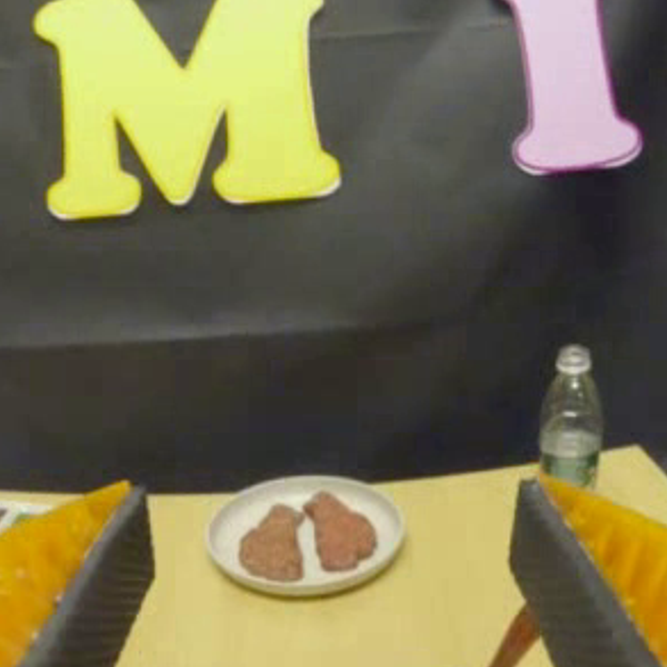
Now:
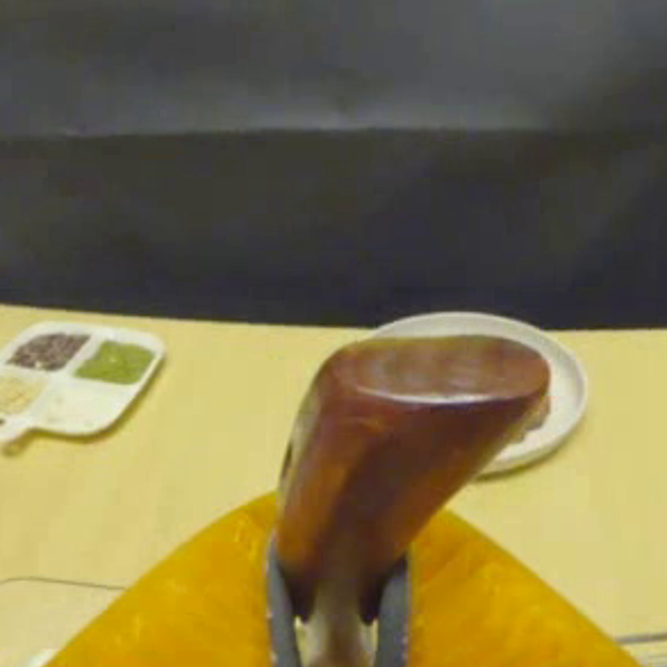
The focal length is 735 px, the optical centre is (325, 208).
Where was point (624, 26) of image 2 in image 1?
[418, 231]
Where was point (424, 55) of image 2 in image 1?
[254, 271]
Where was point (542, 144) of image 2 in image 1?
[359, 335]
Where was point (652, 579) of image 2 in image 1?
[461, 663]
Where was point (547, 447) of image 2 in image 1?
[373, 571]
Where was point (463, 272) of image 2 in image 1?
[307, 441]
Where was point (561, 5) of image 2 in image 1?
[365, 220]
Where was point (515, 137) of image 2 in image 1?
[335, 331]
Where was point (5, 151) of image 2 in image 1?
out of view
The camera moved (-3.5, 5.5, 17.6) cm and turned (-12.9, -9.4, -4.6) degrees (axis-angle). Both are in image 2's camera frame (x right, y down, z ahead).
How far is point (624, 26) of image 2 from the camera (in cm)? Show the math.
Match in image 1: (418, 231)
Lens distortion: too large to triangulate
Depth ≈ 65.6 cm
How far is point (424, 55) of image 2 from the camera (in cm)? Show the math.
Match in image 1: (254, 271)
Lens distortion: too large to triangulate
Depth ≈ 69.2 cm
